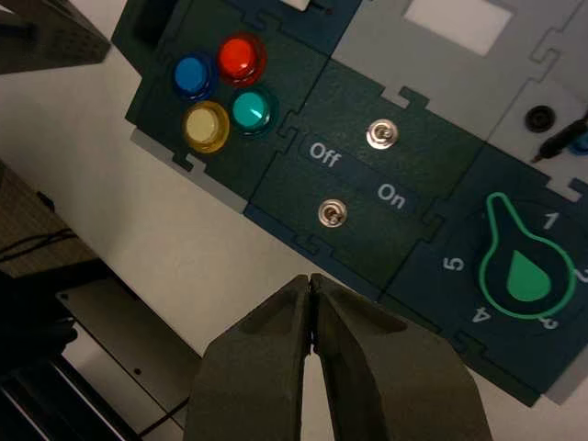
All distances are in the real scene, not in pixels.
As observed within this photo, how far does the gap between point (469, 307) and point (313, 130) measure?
13.4 cm

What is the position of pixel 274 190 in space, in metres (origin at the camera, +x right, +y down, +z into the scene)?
(-0.012, -0.018, 0.243)

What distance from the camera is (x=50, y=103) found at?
38.4 cm

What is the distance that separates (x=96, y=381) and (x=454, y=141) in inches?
18.31

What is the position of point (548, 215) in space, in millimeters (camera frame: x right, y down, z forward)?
(132, -3, 204)

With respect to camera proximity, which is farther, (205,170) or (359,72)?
(205,170)

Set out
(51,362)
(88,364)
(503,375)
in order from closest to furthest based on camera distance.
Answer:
1. (503,375)
2. (51,362)
3. (88,364)

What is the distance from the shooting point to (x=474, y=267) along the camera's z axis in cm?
21.5

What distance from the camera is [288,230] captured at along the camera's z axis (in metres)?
0.242

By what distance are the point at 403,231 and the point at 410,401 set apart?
162mm

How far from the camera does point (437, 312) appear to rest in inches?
8.75

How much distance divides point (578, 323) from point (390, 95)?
15.6 cm

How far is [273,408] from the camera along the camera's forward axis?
6.9 cm

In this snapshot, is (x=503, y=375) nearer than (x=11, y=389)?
Yes

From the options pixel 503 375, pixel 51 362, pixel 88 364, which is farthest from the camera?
pixel 88 364

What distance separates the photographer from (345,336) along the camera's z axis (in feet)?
0.290

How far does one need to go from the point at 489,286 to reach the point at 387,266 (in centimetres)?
5.4

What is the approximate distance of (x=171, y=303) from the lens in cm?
34.2

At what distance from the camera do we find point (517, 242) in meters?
0.194

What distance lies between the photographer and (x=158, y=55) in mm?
256

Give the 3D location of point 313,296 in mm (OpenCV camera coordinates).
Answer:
(6, 24, 126)

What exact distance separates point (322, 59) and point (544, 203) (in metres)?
0.143
